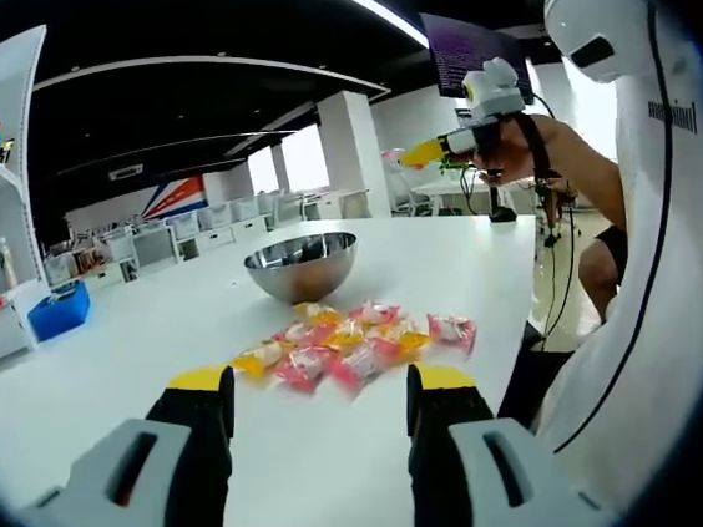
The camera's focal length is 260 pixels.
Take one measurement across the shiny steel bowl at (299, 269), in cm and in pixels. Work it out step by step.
Actual size ≈ 15.8 cm
Opposite edges: (253, 280), (353, 260)
Size in pixels = sqrt((353 - 253)^2 + (280 - 260)^2) = 102 px
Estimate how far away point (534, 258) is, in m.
0.371
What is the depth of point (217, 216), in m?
2.499
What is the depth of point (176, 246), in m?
2.158
